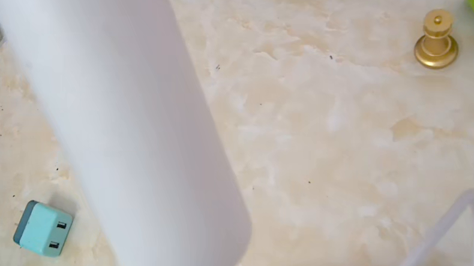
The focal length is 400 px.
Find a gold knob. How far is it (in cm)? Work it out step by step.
Location: (436, 49)
Edges: (430, 67), (449, 13)
Span in the image = sqrt((449 - 430)^2 + (67 - 13)^2) = 57 px
Actual span: about 4.4 cm
Distance from the camera = focal length * actual span / span in the image = 400 * 4.4 / 57 = 30.9 cm
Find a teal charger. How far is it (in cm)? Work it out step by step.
Location: (44, 226)
Edges: (20, 220), (65, 238)
Span in the image = sqrt((65 - 20)^2 + (238 - 220)^2) = 48 px
Actual span: about 5.0 cm
Distance from the camera = focal length * actual span / span in the image = 400 * 5.0 / 48 = 41.7 cm
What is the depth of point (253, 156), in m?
0.35
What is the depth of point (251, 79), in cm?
38.2
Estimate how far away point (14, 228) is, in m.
0.45
